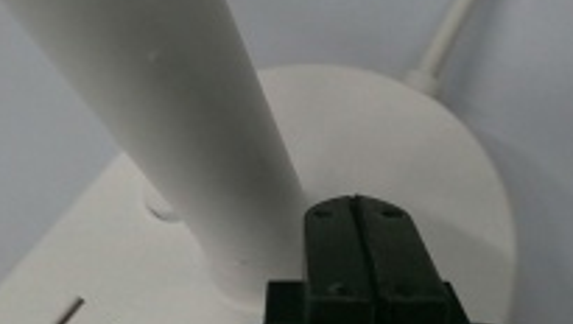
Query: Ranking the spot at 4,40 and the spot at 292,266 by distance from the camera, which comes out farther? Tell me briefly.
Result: The spot at 4,40.
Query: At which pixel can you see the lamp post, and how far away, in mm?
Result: 118,46, 67 millimetres
